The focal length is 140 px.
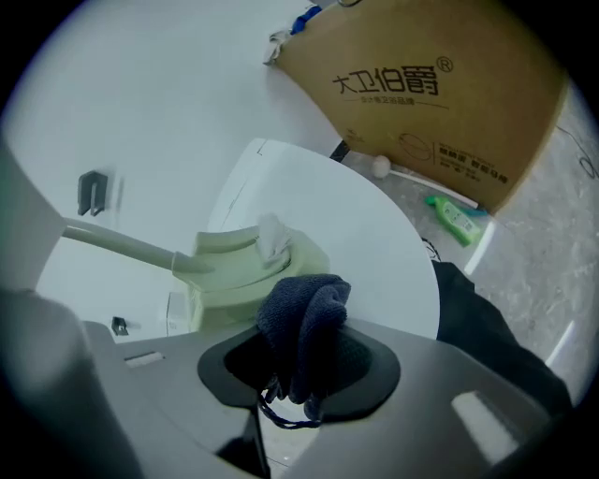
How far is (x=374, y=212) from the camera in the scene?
12.9 cm

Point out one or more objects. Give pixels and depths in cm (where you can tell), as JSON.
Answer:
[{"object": "glossy lid", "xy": [373, 235], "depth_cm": 12.6}, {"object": "smooth plastic brush", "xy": [248, 267], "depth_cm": 12.2}, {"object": "coarse navy cloth", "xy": [304, 328], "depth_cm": 7.7}, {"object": "box", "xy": [420, 85]}]

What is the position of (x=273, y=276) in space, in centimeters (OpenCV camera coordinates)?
(-2.1, 2.7, 11.3)

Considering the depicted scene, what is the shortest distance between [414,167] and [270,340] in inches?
30.46

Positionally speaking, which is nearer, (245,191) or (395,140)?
(245,191)

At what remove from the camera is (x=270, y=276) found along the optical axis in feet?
0.372

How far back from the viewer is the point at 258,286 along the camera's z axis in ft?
0.342

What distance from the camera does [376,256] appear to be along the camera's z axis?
12.1 centimetres

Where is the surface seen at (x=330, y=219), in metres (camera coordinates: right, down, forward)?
(0.037, -0.029, 0.161)

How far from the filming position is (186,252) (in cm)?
68.6

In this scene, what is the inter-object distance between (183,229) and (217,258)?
71.2 cm

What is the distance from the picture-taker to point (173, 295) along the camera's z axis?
58.6cm

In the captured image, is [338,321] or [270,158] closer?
[338,321]

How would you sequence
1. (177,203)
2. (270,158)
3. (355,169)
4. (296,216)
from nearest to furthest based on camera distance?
(296,216) < (270,158) < (177,203) < (355,169)

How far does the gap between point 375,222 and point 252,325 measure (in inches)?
5.30

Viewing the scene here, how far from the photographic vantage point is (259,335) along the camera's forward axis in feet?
0.235

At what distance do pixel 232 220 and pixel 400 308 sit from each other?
0.397 m

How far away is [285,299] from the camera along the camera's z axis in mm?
85
